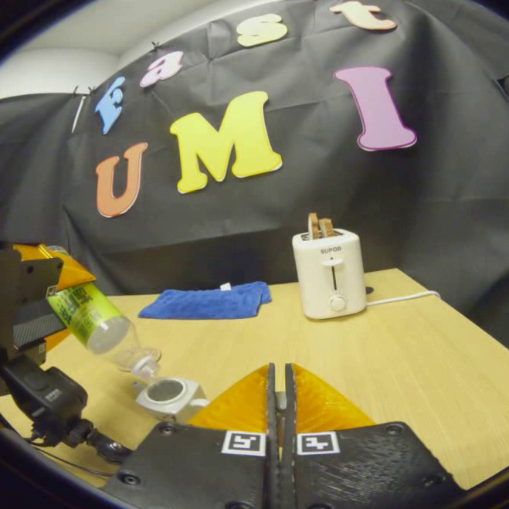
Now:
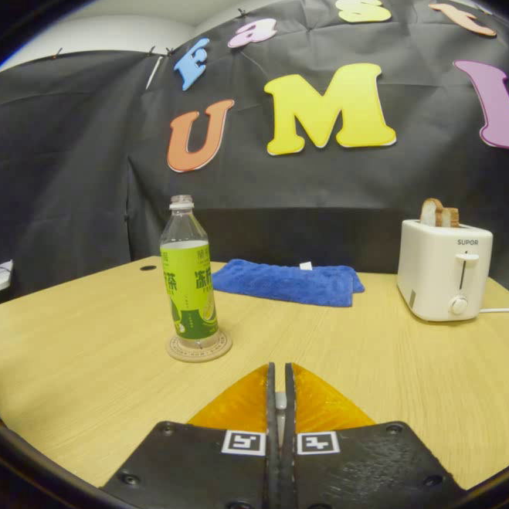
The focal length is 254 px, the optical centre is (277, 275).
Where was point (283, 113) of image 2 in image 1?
[186, 153]
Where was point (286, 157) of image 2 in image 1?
[194, 193]
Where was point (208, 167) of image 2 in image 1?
[131, 211]
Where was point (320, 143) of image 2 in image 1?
[219, 177]
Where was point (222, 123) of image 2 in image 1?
[138, 166]
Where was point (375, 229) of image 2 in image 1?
[278, 245]
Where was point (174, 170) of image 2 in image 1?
[104, 216]
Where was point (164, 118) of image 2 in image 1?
[89, 164]
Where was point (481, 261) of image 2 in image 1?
[349, 263]
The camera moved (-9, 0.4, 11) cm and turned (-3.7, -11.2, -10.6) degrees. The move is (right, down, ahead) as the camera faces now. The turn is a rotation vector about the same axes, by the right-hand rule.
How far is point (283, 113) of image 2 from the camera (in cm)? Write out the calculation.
Match in image 1: (186, 153)
Lens distortion: too large to triangulate
Estimated depth ≈ 65.6 cm
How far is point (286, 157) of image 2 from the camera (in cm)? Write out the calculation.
Match in image 1: (194, 193)
Lens distortion: too large to triangulate
Estimated depth ≈ 69.1 cm
